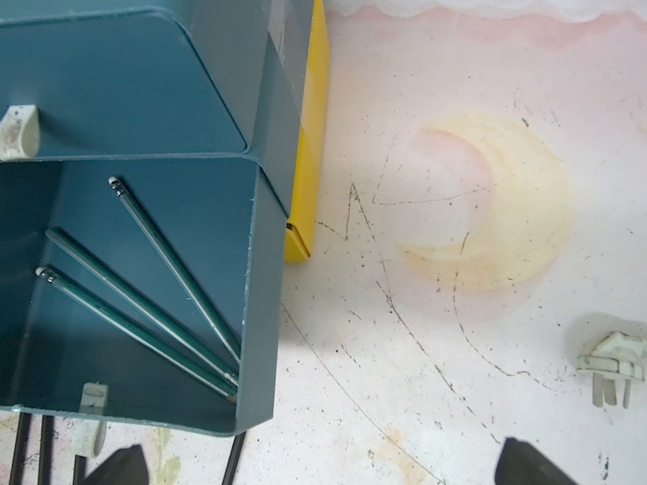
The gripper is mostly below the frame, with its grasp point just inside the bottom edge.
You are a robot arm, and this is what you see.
In the camera picture, the vertical way to aim at the black pencil near (230, 472) is down.
From the hand's current position, the black pencil near (230, 472) is to the left.
The gripper's remaining advance to be level with the black pencil near (230, 472) is twelve centimetres.
